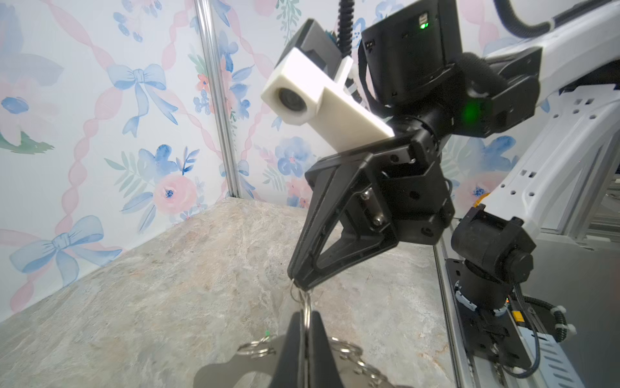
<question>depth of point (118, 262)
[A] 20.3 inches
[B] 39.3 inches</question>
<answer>[A]</answer>
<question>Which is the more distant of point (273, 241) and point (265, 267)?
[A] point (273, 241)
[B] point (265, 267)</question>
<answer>[A]</answer>
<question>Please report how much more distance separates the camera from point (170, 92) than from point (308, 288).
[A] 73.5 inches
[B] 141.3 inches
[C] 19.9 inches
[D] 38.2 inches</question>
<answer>[C]</answer>
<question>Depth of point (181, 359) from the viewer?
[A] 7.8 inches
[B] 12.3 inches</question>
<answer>[B]</answer>
